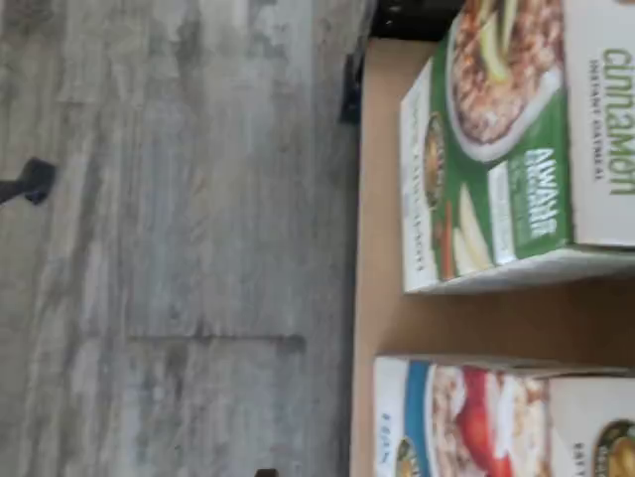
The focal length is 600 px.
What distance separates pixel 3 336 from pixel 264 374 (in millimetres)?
191

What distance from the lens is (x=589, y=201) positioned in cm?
18.7

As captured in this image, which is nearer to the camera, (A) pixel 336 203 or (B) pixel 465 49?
(B) pixel 465 49

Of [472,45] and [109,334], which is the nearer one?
[472,45]

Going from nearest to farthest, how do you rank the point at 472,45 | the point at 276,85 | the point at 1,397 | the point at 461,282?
the point at 472,45 < the point at 461,282 < the point at 1,397 < the point at 276,85

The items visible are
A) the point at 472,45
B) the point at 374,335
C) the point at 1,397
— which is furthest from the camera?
the point at 1,397

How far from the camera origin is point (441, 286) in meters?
0.32

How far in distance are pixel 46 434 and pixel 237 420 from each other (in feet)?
0.44

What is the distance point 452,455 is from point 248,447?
23.4 centimetres

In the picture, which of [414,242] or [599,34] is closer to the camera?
[599,34]

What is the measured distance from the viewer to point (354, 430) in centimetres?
37.3

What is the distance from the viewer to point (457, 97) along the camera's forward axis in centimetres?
27.4

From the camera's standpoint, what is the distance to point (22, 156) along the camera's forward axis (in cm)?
46.1

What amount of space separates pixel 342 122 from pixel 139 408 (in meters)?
0.27

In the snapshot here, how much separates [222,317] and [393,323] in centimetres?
13.9

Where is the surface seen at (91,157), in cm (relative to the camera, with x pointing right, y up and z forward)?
(-18.1, 7.1, 46.4)

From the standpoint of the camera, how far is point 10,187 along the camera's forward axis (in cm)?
45.7

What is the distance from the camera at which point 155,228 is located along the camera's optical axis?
0.46m

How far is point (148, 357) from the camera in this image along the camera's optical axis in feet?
1.45

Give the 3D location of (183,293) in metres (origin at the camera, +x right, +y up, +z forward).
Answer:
(-0.108, -0.033, 0.451)

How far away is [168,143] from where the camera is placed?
1.542 ft

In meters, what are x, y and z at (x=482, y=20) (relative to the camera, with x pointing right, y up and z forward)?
(0.065, 0.095, 0.249)

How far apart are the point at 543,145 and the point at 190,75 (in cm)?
35.3
